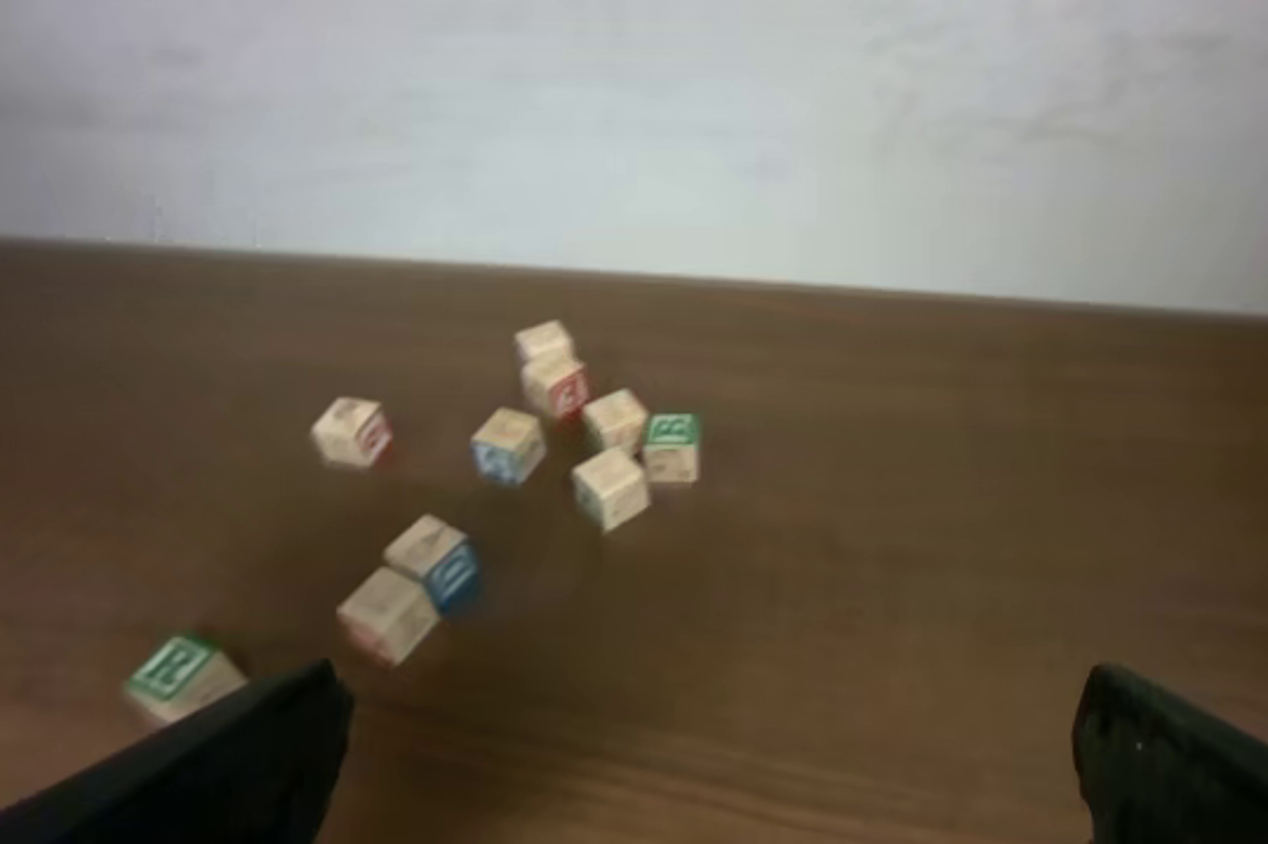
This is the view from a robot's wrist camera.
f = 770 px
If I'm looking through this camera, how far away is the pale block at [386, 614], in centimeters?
It's about 36.5 cm away.
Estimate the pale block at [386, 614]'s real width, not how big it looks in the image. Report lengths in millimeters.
Close to 44 mm.
